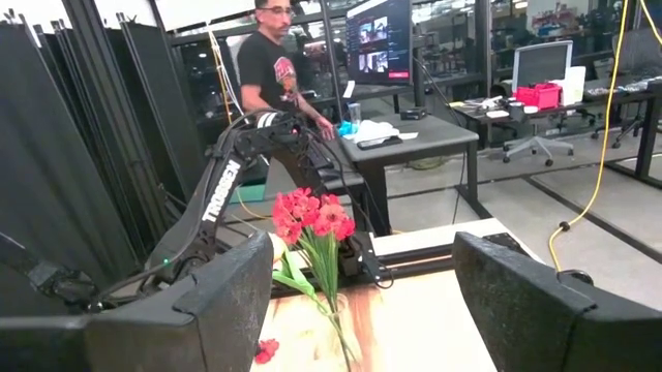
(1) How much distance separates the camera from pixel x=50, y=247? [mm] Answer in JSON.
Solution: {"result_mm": 2050}
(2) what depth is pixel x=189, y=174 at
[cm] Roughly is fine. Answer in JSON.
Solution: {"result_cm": 292}
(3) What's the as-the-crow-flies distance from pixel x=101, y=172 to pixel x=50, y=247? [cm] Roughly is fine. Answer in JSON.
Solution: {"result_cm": 62}
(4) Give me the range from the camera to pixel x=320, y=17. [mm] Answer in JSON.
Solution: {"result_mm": 3408}
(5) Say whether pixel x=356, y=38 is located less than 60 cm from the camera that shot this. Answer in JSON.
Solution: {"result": false}
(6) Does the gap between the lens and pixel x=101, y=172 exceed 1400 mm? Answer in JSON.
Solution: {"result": true}
